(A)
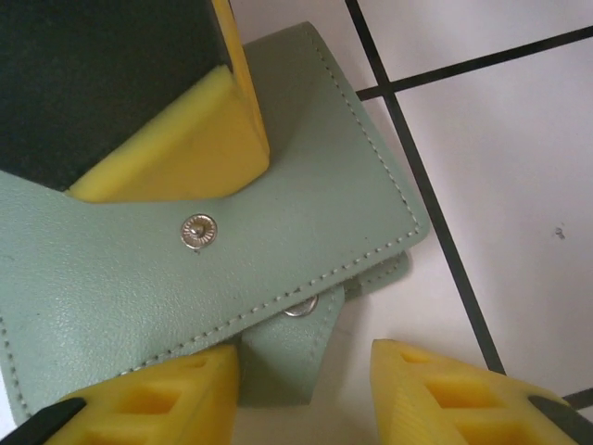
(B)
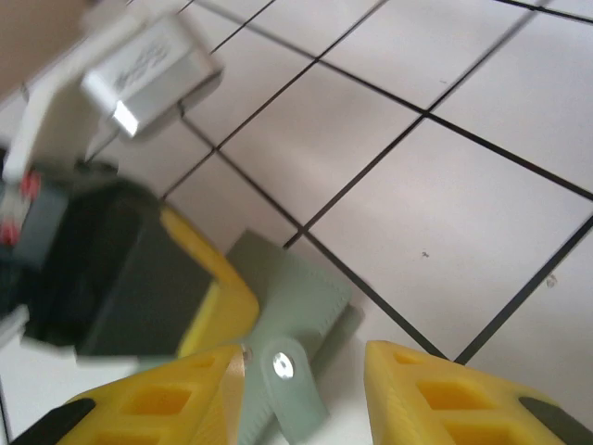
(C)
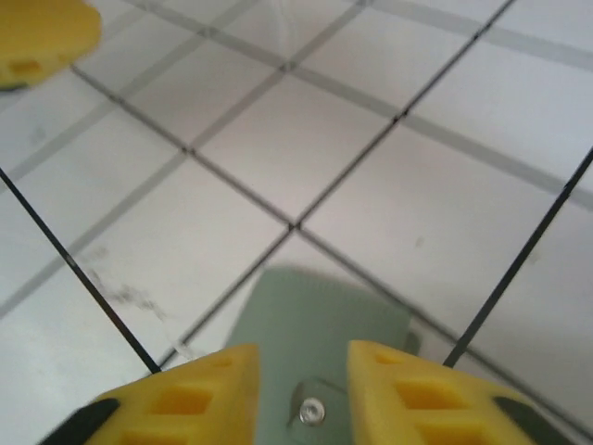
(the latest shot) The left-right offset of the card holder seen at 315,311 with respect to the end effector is 0.7 cm to the right.
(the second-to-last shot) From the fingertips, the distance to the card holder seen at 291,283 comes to 8.6 cm.
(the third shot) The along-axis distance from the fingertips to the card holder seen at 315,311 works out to 6.8 cm.
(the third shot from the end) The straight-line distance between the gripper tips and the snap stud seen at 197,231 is 4.3 cm.
